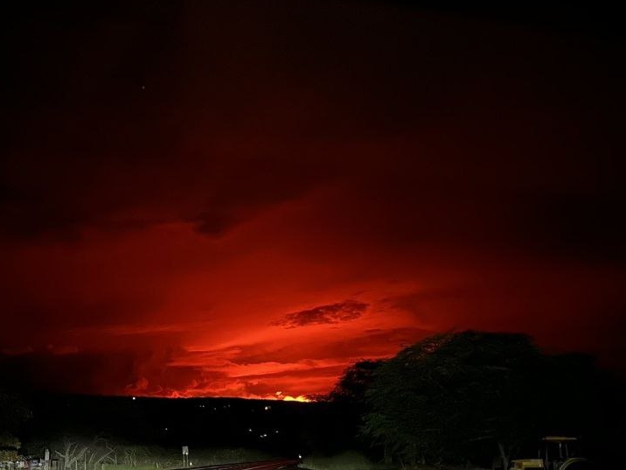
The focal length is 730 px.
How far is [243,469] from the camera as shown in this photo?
58624 mm

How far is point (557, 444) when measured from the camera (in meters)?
33.5

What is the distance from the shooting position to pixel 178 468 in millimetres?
62081

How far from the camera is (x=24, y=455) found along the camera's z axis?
202ft

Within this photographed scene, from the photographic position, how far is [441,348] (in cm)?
4527

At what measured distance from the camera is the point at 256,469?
58.9 metres
